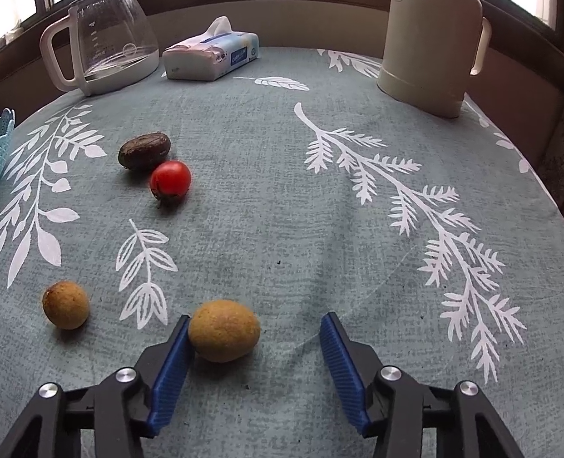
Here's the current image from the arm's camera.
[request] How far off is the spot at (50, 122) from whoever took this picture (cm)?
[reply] 28.4 centimetres
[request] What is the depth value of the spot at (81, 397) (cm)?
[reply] 5.7 centimetres
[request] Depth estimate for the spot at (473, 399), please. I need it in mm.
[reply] 56 millimetres
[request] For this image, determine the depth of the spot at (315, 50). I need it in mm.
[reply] 422 millimetres
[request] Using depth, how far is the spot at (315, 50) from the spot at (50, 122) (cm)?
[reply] 44.8 centimetres
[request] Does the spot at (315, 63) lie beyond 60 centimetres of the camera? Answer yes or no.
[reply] no
